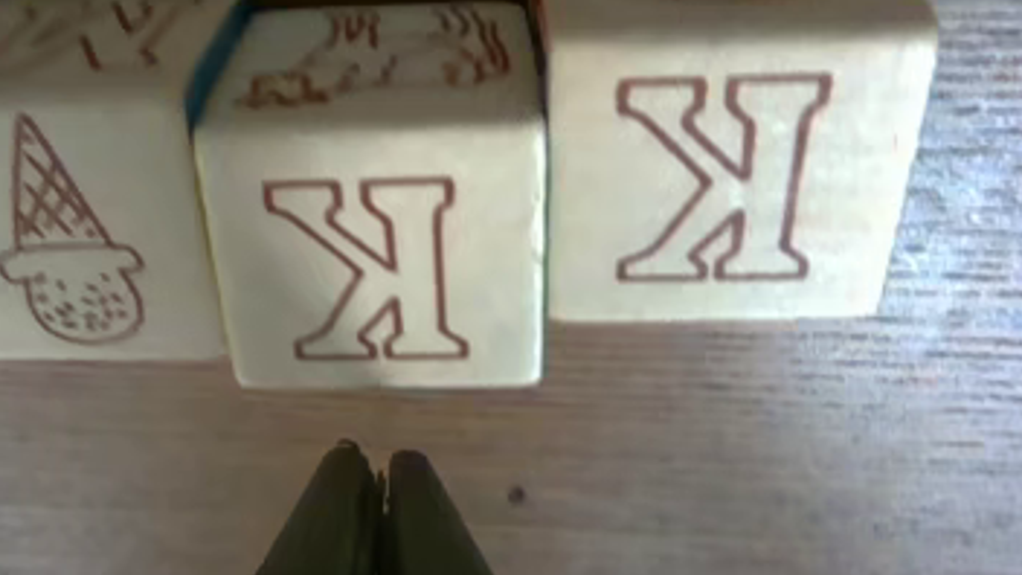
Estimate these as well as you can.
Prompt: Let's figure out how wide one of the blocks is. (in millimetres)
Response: 30 millimeters

